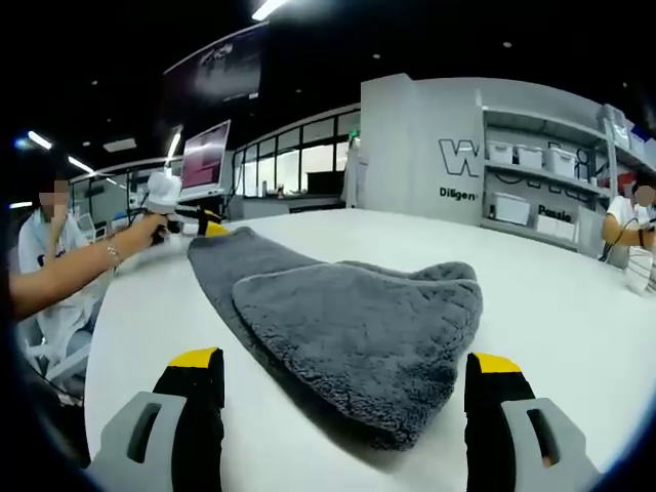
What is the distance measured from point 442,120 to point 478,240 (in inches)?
95.69

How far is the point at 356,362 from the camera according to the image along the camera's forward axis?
0.392 ft

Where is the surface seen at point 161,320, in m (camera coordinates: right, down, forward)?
(-0.198, 0.071, 0.171)

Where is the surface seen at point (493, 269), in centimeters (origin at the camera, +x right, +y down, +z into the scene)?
(29.7, 2.5, 34.7)

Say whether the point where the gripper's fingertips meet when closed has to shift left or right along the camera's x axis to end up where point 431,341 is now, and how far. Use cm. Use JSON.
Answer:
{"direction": "right", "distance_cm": 4.8}

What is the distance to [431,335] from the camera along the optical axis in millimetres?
133

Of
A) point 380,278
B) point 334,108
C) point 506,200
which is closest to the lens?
point 380,278

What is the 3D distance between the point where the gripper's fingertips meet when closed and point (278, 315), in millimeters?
74

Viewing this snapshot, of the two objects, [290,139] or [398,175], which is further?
[290,139]

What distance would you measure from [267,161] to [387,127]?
13.234 feet

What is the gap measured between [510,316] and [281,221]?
29.62 inches

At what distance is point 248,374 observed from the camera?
0.132 m

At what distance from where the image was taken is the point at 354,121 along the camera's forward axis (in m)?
3.531

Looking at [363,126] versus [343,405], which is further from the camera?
[363,126]

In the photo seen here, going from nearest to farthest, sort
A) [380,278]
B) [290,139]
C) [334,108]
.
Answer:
[380,278], [334,108], [290,139]

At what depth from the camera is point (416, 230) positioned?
2.259 feet

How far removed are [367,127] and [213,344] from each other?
3156 millimetres

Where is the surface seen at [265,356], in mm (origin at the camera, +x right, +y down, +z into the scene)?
(-57, 77, 147)

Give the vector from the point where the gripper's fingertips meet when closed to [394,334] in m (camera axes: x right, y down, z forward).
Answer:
(0.027, 0.001, 0.017)

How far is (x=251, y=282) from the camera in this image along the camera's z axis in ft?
0.697

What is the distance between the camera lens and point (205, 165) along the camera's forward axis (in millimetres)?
606

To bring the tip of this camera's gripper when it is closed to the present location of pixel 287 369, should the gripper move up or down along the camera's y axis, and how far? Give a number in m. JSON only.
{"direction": "down", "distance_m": 0.027}

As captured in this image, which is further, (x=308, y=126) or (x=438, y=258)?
(x=308, y=126)

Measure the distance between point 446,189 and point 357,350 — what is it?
8.955ft

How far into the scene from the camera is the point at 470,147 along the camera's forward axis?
2.020 metres

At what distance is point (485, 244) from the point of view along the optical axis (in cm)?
53.7

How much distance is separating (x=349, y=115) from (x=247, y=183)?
4.084m
